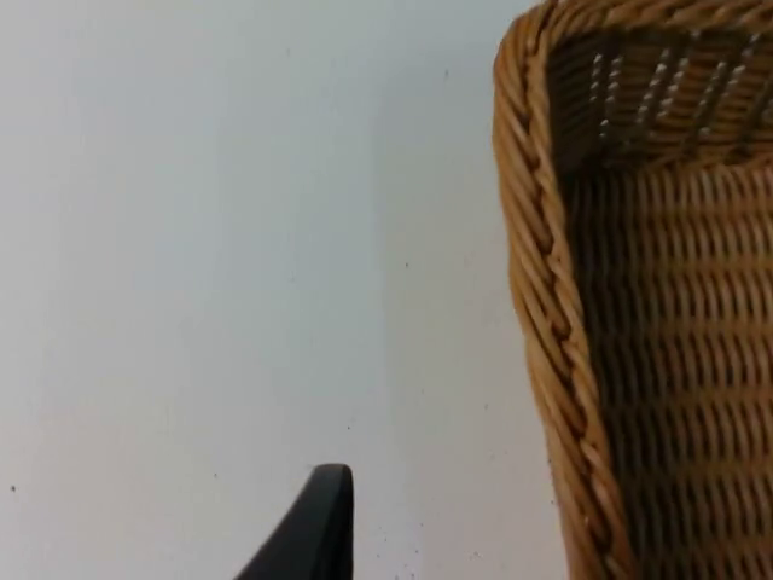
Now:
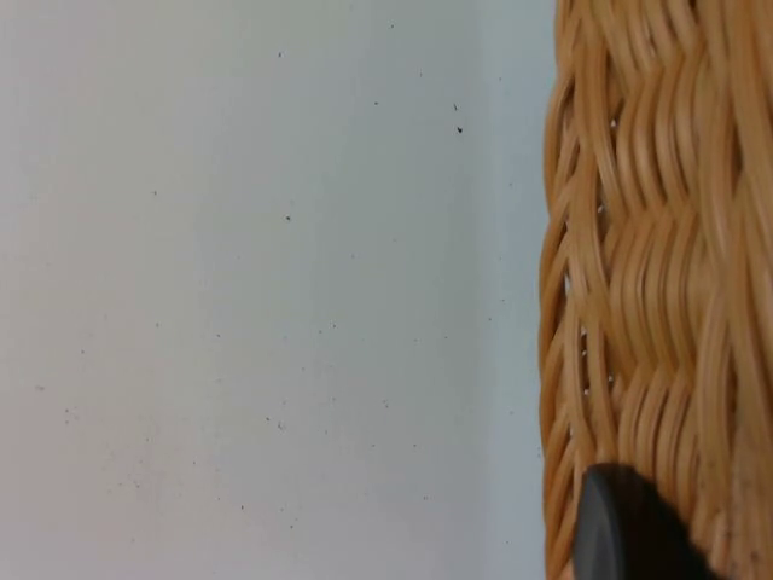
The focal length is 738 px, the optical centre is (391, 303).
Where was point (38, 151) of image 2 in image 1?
[312, 220]
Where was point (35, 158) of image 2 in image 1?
[310, 227]
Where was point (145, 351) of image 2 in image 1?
[426, 415]
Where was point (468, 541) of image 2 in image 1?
out of view
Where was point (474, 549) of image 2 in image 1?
out of view
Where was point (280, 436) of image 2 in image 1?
hidden
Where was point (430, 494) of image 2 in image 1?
out of view
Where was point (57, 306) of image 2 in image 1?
[336, 370]
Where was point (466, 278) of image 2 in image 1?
out of view
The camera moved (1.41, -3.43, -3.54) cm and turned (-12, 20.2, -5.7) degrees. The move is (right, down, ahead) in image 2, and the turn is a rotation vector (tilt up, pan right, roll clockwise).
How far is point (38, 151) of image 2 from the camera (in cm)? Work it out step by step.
In image 1: (312, 220)
Lens distortion: small
Without the rotation = (312, 220) rotated by (12, -20.2, 5.7) degrees = (33, 14)
Parallax in y = 14 − 151 = -137 px
Pixels from centre = 14 − 303 = -289 px
Depth = (focal length × move down − pixels from centre × move ahead) ÷ parallax = (738 × (-3.43) − (-289) × (-3.54)) ÷ (-137) = (-2531.34 − 1023.06) ÷ (-137) = -3554.4 ÷ (-137) = 25.9 cm
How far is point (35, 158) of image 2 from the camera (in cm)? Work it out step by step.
In image 1: (310, 227)
Lens distortion: small
Without the rotation = (310, 227) rotated by (12, -20.2, 5.7) degrees = (30, 22)
Parallax in y = 22 − 158 = -136 px
Pixels from centre = 22 − 303 = -281 px
Depth = (focal length × move down − pixels from centre × move ahead) ÷ parallax = (738 × (-3.43) − (-281) × (-3.54)) ÷ (-136) = (-2531.34 − 994.74) ÷ (-136) = -3526.08 ÷ (-136) = 25.9 cm
